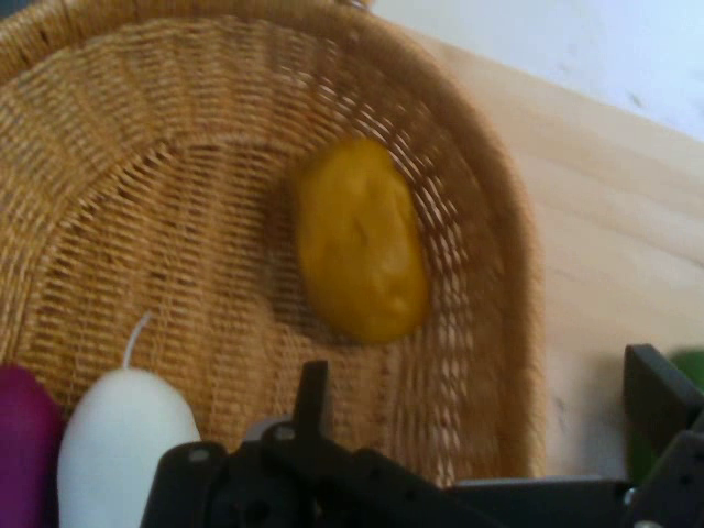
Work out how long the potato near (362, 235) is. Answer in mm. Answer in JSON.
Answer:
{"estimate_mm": 90}
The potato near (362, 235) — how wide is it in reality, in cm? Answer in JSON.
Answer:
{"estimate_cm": 5.3}
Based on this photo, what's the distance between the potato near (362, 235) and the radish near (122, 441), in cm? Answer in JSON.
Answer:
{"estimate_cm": 12.1}
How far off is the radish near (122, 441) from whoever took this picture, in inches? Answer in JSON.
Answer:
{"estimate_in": 9.7}
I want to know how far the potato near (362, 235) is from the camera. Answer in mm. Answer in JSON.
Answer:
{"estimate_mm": 276}
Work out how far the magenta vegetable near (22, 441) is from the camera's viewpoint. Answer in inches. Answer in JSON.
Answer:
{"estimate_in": 9.8}
